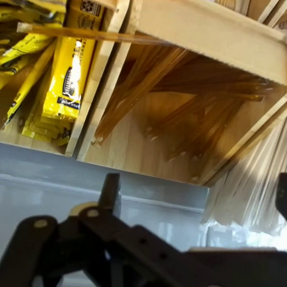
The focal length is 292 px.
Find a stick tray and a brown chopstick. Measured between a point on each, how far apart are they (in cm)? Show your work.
Stick tray: at (215, 35), depth: about 24.0 cm
Brown chopstick: at (99, 35), depth: about 20.4 cm
Offset across the image: about 9.1 cm
Depth offset = 24.0 - 20.4 = 3.6 cm
Straight-line distance = sqrt(offset across the image^2 + depth offset^2) = sqrt(9.1^2 + 3.6^2) = 9.8 cm
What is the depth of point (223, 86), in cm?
28.5
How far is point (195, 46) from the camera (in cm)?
23.1
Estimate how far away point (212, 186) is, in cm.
37.4
